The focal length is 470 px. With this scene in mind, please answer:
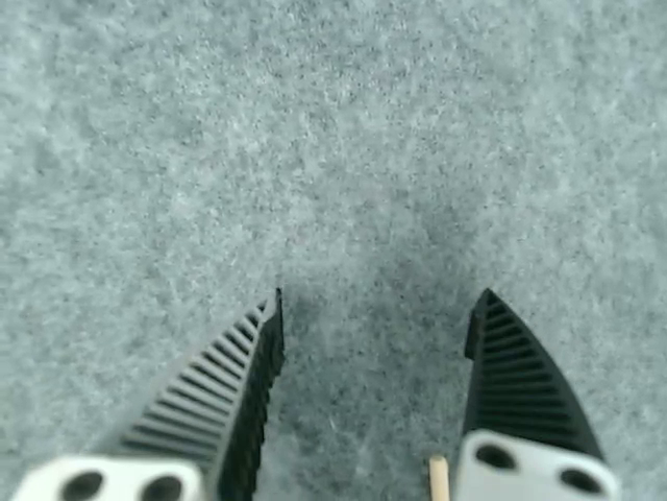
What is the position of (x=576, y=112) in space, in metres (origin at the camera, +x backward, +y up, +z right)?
(-0.160, 0.047, 0.083)

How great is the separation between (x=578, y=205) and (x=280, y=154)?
0.104m

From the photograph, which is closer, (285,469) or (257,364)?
(257,364)

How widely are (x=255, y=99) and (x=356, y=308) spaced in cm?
6.7

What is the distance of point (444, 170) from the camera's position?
148 mm

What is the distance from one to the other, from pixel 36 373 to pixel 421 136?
0.125m

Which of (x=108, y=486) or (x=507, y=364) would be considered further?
(x=507, y=364)

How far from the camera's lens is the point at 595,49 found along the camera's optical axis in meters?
0.162

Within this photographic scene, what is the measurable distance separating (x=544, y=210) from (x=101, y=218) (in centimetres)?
13.6

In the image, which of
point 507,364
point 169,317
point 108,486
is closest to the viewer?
point 108,486

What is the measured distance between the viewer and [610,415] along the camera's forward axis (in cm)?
17.1

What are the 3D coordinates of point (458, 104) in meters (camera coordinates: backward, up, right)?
(-0.148, 0.046, 0.039)

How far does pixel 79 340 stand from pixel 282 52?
9.5cm

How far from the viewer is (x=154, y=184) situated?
0.126 meters

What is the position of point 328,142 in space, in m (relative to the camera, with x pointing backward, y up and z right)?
(-0.138, 0.032, -0.001)

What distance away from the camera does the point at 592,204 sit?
0.537 feet

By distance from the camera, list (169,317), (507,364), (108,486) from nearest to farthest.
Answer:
(108,486), (507,364), (169,317)

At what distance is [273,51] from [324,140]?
0.028m

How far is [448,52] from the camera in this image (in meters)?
0.146

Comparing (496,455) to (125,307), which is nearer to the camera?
(496,455)

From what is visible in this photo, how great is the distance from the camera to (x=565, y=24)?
0.158 m

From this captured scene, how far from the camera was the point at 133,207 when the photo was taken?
0.124m

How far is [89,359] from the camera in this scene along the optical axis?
123 mm
